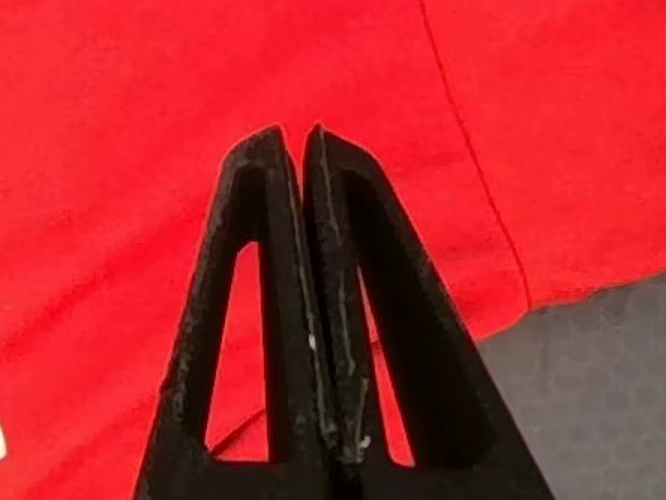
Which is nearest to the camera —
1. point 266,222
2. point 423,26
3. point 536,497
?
point 536,497

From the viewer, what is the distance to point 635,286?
0.862 feet

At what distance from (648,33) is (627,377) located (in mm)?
91

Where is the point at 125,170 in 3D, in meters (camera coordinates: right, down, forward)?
(-0.059, -0.023, 0.268)

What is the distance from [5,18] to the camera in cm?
26.2

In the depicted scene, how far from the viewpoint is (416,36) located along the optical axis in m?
0.244

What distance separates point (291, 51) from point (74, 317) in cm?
10.2

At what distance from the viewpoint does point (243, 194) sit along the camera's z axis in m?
0.113

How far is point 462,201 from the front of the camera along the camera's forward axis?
0.248 meters

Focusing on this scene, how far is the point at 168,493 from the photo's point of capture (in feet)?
0.267

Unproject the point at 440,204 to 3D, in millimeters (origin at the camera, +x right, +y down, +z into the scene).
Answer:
(26, -12, 249)

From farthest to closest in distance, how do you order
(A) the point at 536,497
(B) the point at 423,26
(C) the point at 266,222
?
(B) the point at 423,26 → (C) the point at 266,222 → (A) the point at 536,497

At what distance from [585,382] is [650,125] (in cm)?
7.3

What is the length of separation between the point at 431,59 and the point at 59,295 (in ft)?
0.415

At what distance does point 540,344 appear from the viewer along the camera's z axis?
27.1cm

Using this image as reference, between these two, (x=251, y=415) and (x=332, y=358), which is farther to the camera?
(x=251, y=415)

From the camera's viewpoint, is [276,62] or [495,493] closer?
[495,493]

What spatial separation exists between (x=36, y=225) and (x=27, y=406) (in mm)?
56

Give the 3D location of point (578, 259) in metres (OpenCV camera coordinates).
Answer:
(0.059, 0.002, 0.247)

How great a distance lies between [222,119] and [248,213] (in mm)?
152

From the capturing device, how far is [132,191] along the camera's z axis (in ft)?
0.883

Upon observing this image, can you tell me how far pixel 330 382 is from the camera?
0.094 metres
